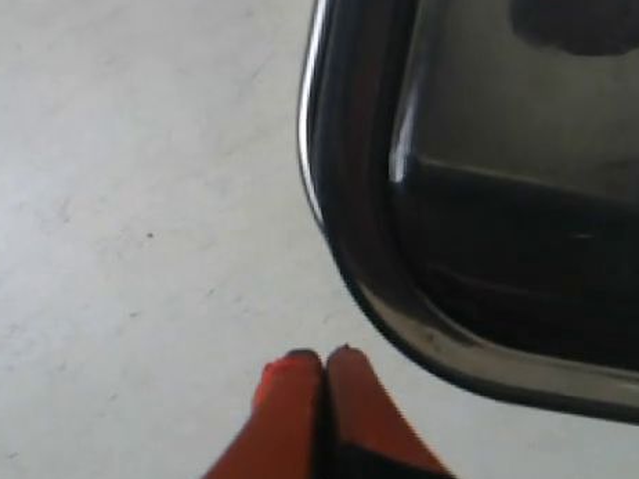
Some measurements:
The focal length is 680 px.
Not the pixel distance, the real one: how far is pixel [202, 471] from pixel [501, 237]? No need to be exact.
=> Approx. 4 inches.
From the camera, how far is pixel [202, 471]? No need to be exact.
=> Approx. 8 inches.
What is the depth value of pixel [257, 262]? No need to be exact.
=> Approx. 7 inches.
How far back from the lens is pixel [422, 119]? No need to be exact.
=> Approx. 7 inches.
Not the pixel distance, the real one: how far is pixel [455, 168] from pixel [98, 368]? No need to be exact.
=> Approx. 4 inches.
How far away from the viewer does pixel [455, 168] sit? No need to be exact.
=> Approx. 7 inches.
